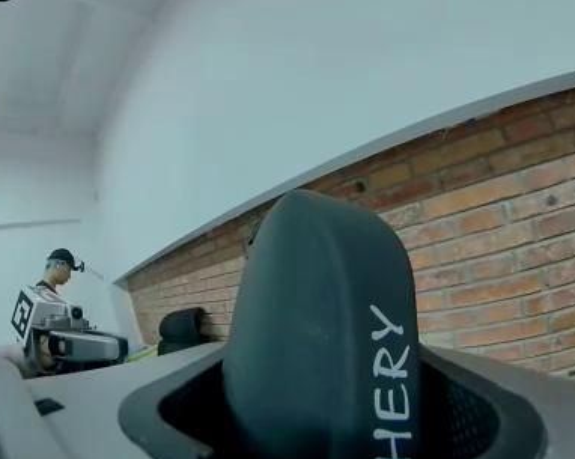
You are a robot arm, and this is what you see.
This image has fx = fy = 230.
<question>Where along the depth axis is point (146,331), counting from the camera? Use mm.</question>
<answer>1949 mm</answer>
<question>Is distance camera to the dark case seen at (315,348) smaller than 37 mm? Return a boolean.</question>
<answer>false</answer>
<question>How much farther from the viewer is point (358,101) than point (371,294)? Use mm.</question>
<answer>376 mm</answer>
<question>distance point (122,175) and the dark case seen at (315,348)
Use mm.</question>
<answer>1937 mm</answer>
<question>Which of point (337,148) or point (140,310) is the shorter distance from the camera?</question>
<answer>point (337,148)</answer>
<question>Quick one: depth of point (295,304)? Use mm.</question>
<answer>75 mm</answer>
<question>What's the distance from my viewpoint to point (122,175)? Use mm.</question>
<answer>1504 mm</answer>
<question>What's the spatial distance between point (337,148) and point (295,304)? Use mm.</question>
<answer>478 mm</answer>
